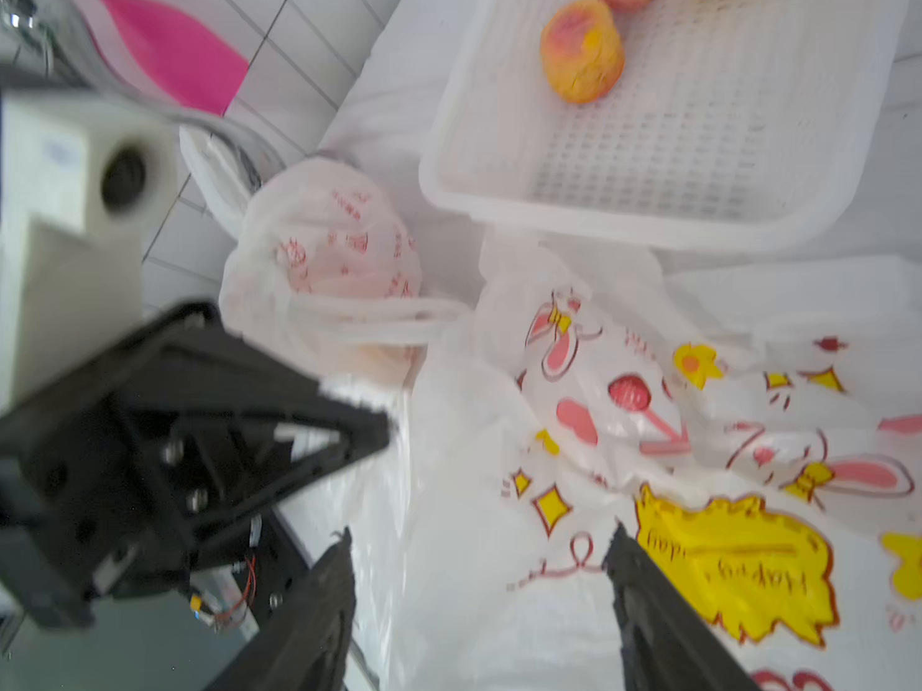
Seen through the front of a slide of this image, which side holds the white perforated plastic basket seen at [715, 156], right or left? Right.
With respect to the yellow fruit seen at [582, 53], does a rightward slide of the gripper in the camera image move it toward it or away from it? Toward it.
